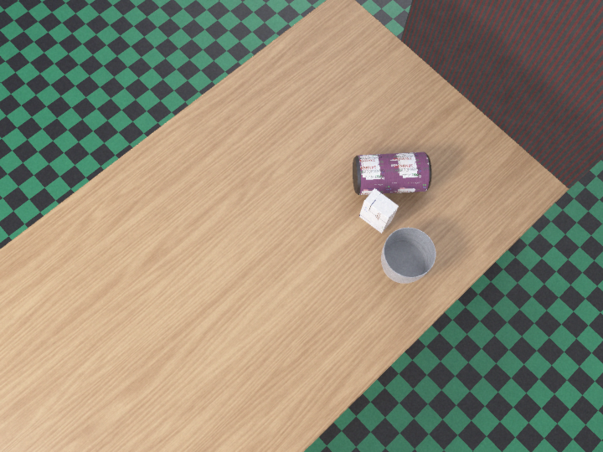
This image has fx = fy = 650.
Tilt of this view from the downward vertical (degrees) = 19 degrees
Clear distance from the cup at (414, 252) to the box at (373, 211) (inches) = 0.8 inches
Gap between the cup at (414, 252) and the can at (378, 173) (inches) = 2.9 inches
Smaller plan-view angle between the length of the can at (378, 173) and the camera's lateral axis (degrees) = 4 degrees
